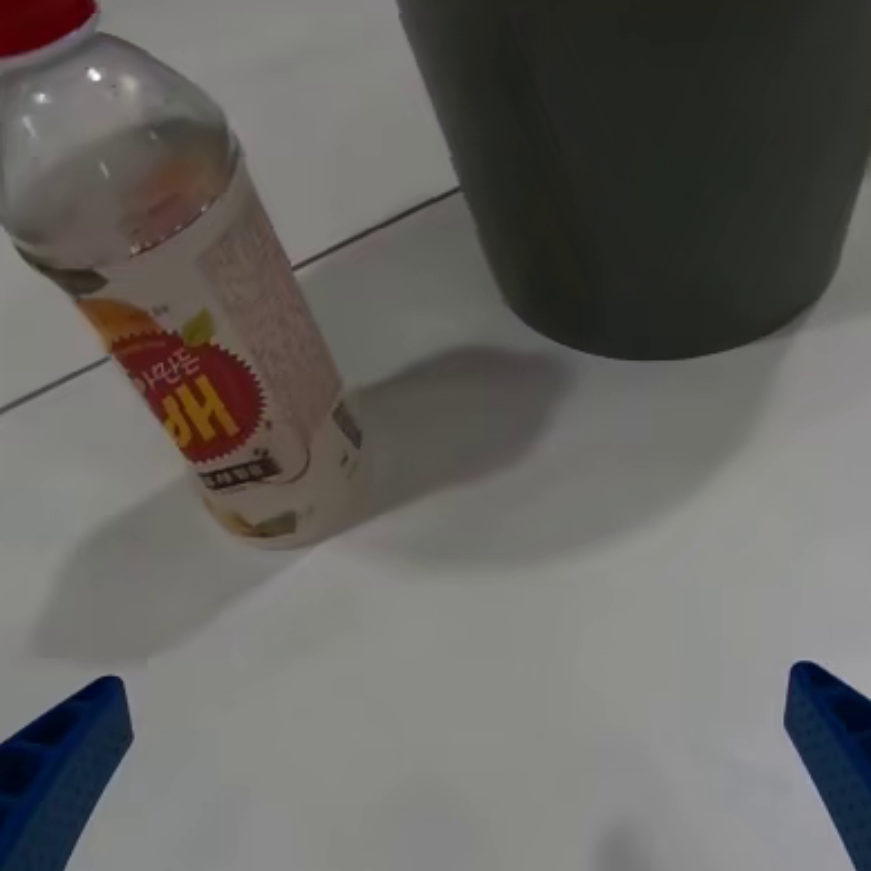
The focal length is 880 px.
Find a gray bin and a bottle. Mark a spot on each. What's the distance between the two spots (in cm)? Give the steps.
Gray bin: pixel (648, 16), depth ≈ 23.3 cm
Bottle: pixel (169, 242), depth ≈ 22.8 cm
Gap across the image ≈ 14.0 cm
Depth gap = 23.3 - 22.8 = 0.5 cm
Straight-line distance = √(gap across the image² + depth gap²) = √(14.0² + 0.5²) = 14.0 cm
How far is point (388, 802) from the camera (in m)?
0.268
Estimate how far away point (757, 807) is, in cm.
24.6
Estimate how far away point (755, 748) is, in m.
0.256
